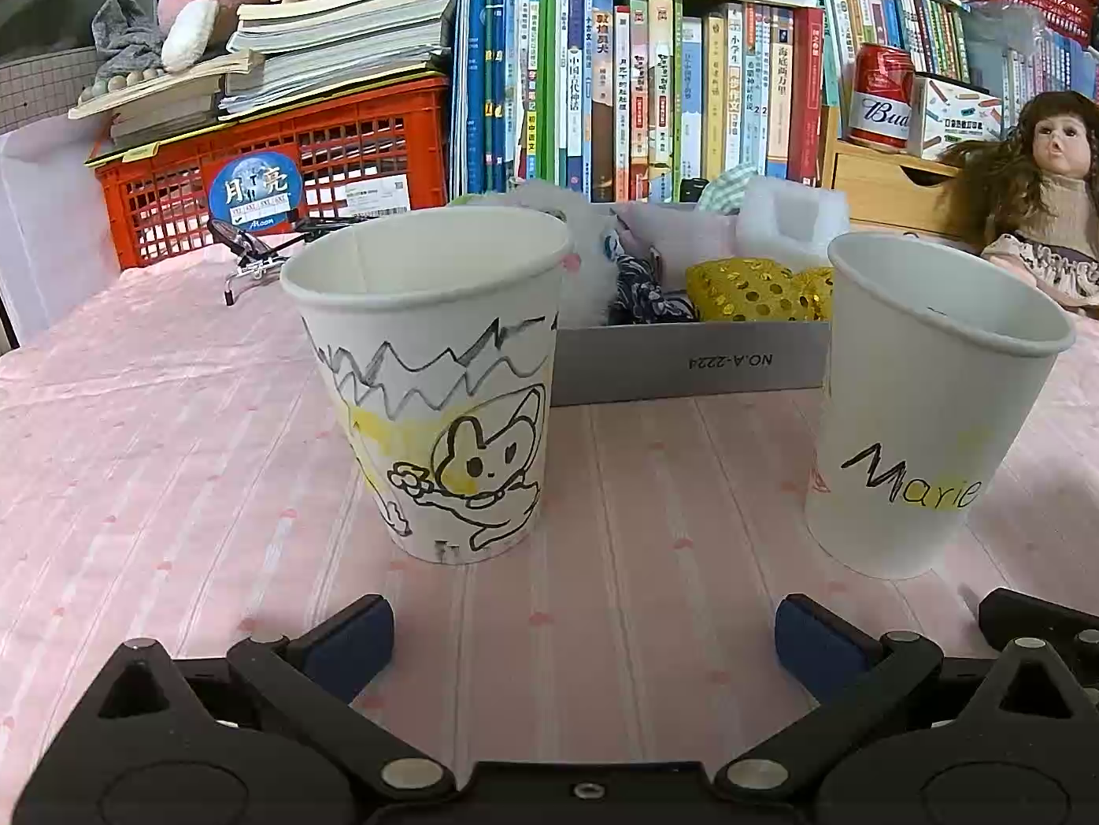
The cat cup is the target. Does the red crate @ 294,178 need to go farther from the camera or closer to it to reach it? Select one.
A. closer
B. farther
A
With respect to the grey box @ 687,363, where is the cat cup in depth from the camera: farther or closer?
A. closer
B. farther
A
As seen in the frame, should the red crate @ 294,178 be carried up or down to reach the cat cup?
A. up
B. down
B
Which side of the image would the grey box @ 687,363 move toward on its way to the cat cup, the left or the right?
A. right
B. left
B
